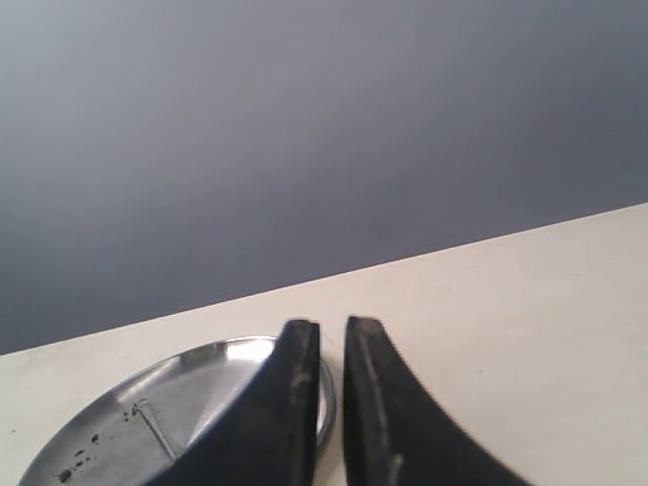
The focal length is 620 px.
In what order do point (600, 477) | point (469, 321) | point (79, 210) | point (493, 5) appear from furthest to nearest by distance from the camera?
point (79, 210) > point (493, 5) > point (469, 321) > point (600, 477)

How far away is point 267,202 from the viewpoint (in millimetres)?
972

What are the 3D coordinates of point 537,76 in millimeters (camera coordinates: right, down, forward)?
(307, -239, 873)

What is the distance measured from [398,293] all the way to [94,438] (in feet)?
1.01

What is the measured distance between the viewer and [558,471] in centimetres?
38.9

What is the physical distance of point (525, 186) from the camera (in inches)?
37.03

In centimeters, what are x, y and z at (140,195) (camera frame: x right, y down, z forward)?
(-28.8, -7.5, 97.8)

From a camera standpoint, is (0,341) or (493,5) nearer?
(493,5)

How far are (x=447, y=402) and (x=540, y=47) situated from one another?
0.59m

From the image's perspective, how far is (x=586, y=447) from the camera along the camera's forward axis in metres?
0.40

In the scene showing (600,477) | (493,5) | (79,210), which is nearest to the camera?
(600,477)

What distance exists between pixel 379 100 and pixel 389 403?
2.787 feet

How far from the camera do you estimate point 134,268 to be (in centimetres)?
103.2

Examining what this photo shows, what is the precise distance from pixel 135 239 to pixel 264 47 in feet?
1.23

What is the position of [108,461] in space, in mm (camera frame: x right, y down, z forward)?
(-177, 178, 533)

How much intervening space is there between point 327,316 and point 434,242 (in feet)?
1.29

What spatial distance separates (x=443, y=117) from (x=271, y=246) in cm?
33.8

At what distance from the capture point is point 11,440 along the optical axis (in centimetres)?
61.0

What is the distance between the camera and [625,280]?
54.6 centimetres

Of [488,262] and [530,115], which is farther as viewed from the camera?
[530,115]

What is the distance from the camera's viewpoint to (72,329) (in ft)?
3.56

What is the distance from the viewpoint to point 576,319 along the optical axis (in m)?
0.52

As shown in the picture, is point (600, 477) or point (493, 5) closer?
point (600, 477)
